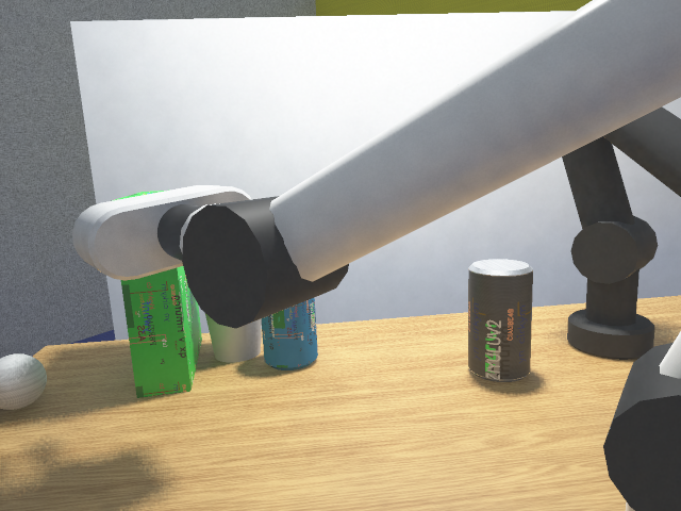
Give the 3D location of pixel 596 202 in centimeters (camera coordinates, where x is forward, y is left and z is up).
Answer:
(56.6, -29.3, 6.0)

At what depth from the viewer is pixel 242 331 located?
604 mm

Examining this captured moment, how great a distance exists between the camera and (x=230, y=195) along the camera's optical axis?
39.1cm

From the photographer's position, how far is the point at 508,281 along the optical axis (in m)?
0.500

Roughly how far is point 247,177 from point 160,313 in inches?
19.73

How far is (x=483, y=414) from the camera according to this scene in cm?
46.4

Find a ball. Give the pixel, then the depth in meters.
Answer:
[20, 380], 0.498 meters

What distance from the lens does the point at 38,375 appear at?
1.689 feet

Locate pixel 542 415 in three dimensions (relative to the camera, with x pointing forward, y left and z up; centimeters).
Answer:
(45.7, -18.6, -14.8)

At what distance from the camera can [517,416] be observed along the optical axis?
45.7 centimetres

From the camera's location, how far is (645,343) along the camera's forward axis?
0.563m

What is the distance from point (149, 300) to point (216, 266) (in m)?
0.299

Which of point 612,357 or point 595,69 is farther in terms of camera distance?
point 612,357

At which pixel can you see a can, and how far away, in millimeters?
(500, 319), 509 millimeters

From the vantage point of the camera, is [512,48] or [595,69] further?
[512,48]

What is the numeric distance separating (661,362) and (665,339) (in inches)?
18.62

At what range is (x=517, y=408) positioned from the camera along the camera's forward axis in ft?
1.549

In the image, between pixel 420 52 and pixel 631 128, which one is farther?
pixel 420 52

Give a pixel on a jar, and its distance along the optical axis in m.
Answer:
[291, 336], 0.568 m

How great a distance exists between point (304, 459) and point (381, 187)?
280mm
